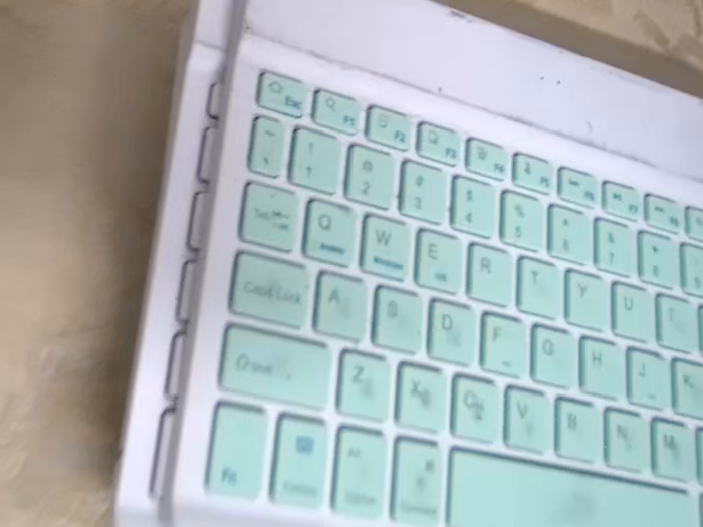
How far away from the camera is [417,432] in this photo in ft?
0.627

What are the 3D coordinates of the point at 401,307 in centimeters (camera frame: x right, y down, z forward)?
(1.0, 1.0, 19.1)

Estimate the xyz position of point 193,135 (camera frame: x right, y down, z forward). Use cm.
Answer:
(-4.1, -3.1, 16.8)

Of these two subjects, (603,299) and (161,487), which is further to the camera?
(603,299)

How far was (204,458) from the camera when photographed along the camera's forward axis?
0.530 feet

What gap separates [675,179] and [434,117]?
0.291 ft

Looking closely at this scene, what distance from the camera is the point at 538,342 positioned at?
0.214m

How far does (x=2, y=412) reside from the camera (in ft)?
0.521

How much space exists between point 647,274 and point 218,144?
13.9 centimetres

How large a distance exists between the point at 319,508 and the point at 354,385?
28 mm

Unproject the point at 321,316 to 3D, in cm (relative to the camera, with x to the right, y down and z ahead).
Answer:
(-0.9, 1.2, 17.9)

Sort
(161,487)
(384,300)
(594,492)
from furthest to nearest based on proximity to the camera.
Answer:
1. (594,492)
2. (384,300)
3. (161,487)

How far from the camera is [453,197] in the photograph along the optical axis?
0.668 feet

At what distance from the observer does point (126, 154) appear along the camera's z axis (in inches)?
6.99

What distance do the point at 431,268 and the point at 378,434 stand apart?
0.142 feet

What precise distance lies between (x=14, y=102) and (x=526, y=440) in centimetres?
16.1

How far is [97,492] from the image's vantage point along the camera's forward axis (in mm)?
171

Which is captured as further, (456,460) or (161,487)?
(456,460)

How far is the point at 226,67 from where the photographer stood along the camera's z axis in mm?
173

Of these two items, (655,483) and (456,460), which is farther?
(655,483)

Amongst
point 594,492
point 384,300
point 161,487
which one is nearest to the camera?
point 161,487

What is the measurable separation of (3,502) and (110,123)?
0.095 meters

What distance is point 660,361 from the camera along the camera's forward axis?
9.30 inches
